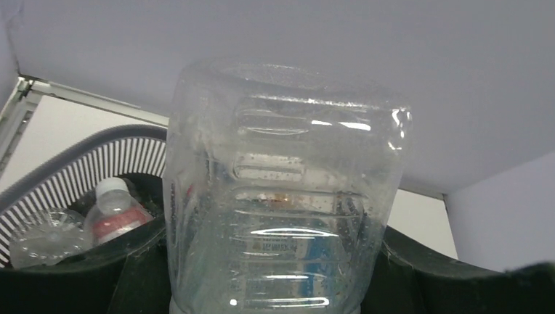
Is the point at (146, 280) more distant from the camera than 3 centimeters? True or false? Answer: True
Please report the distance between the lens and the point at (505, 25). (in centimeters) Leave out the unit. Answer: 49.2
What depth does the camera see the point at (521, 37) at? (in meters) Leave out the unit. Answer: 0.509
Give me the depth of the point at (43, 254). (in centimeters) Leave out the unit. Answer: 29.7
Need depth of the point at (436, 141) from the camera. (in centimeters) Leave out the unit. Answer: 77.1
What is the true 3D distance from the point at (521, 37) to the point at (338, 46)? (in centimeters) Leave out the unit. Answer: 29.9
